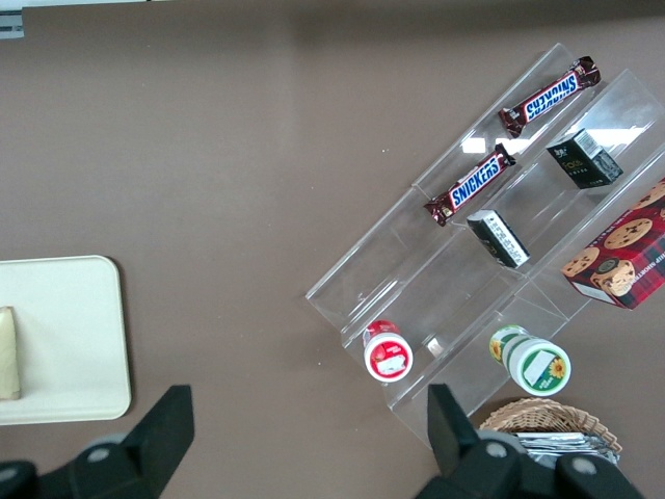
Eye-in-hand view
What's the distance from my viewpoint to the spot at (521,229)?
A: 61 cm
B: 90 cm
A
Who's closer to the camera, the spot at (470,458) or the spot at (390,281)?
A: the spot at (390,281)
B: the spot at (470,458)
B
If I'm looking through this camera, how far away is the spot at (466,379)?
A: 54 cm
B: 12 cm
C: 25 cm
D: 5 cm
A
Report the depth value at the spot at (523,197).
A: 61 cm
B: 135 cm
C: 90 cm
A
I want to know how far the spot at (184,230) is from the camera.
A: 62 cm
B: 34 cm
A
